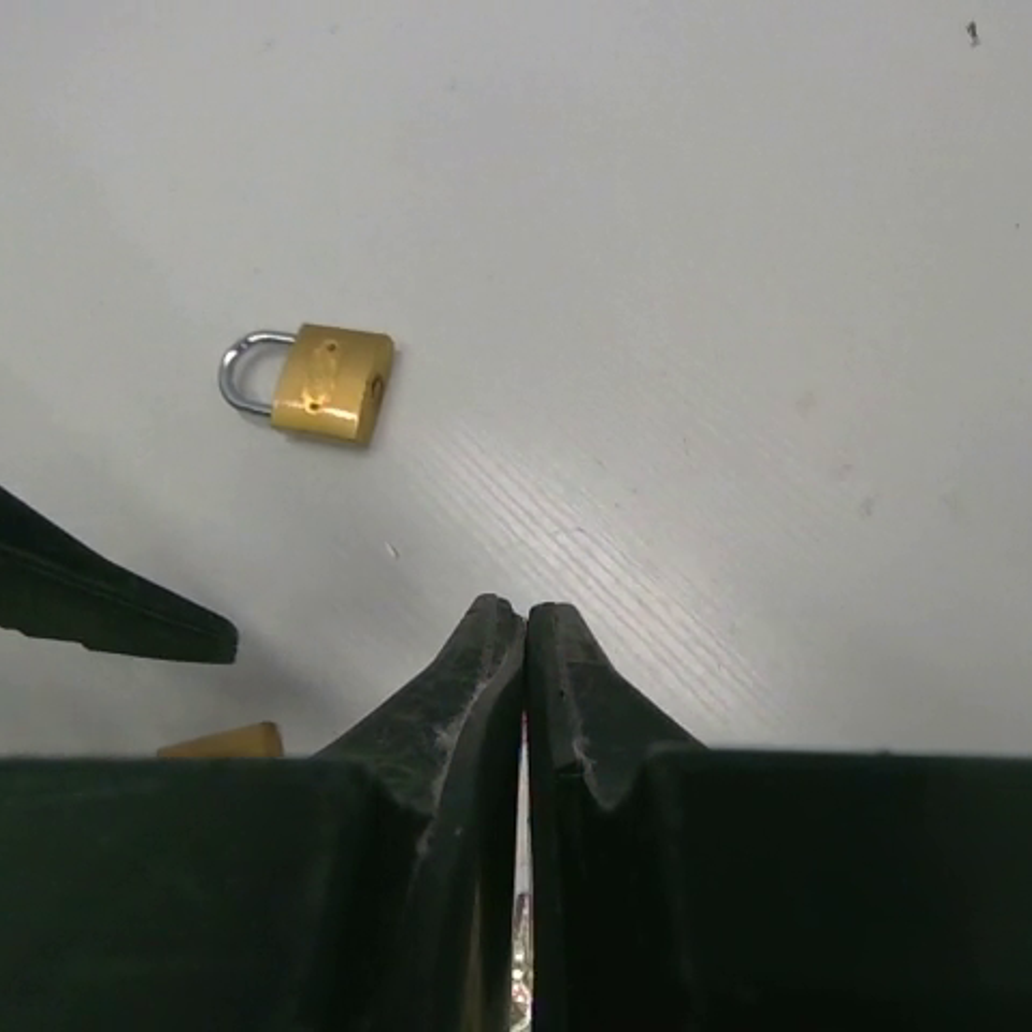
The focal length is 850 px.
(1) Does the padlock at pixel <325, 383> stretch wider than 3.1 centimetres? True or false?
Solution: True
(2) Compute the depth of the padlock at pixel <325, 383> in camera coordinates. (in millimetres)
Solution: 341 millimetres
